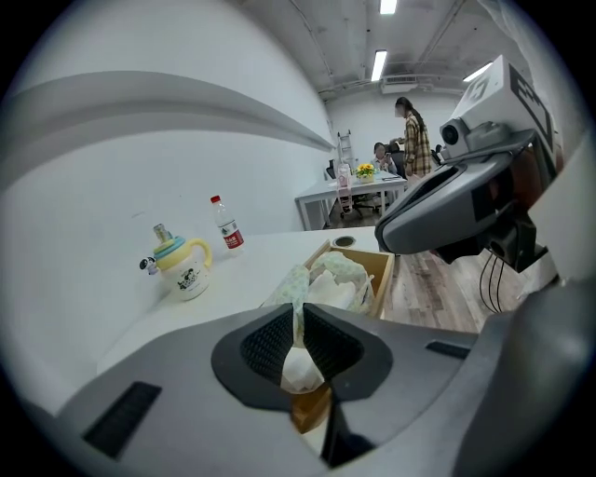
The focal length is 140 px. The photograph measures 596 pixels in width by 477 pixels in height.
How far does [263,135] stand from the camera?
909 mm

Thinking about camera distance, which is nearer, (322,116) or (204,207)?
(204,207)

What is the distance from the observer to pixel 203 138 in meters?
0.499

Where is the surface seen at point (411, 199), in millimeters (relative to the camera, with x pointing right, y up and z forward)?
(92, 30, 93)

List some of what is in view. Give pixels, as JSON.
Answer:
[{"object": "tissue pack", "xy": [331, 277]}, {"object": "holder", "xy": [384, 268]}]

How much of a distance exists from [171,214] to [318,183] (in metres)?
1.879

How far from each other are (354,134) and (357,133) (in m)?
0.086

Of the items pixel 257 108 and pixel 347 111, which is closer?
pixel 257 108

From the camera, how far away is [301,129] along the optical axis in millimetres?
1417

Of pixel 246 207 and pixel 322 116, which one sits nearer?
pixel 246 207

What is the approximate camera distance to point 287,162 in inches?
48.86

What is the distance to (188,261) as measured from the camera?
0.308 m

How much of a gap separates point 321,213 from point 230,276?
189.9cm

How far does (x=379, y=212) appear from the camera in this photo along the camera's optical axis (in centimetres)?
222.9

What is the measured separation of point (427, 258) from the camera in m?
1.052

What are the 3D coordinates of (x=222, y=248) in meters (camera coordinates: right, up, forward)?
(-0.342, -0.049, 0.595)

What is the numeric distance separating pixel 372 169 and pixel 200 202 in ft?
4.094

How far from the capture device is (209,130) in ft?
1.706
